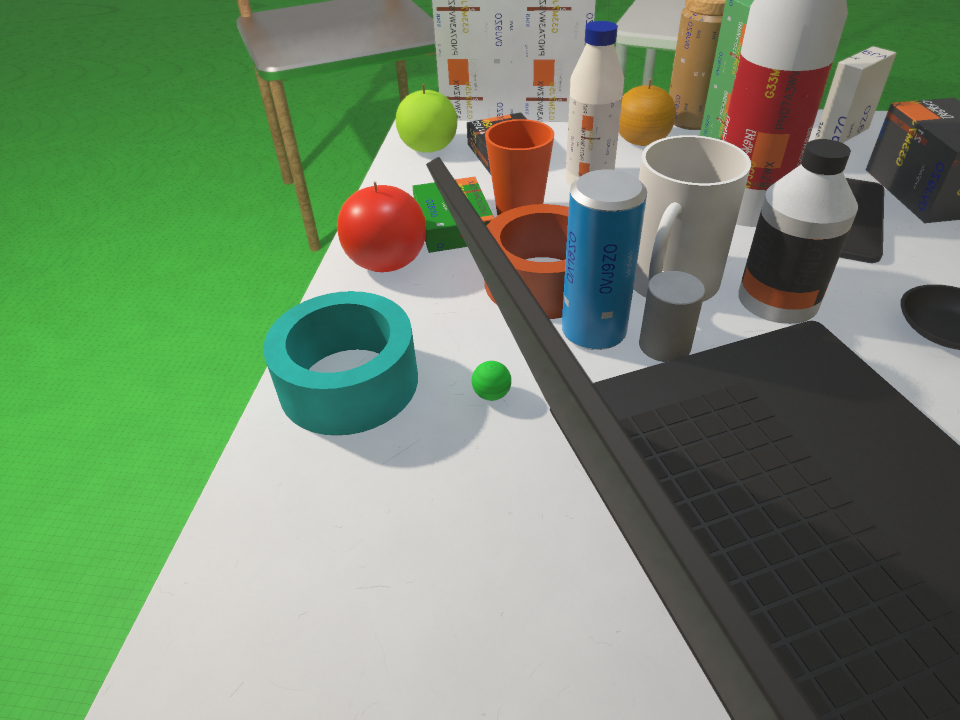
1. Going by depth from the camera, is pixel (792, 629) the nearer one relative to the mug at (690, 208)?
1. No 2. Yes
2. Yes
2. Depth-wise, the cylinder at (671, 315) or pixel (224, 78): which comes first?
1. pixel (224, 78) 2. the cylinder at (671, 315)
2. the cylinder at (671, 315)
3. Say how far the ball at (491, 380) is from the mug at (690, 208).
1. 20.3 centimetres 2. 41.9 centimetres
1. 20.3 centimetres
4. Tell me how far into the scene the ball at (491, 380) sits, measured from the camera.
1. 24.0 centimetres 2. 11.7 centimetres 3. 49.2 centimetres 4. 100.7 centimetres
3. 49.2 centimetres
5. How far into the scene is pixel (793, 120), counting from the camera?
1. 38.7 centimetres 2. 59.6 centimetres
2. 59.6 centimetres
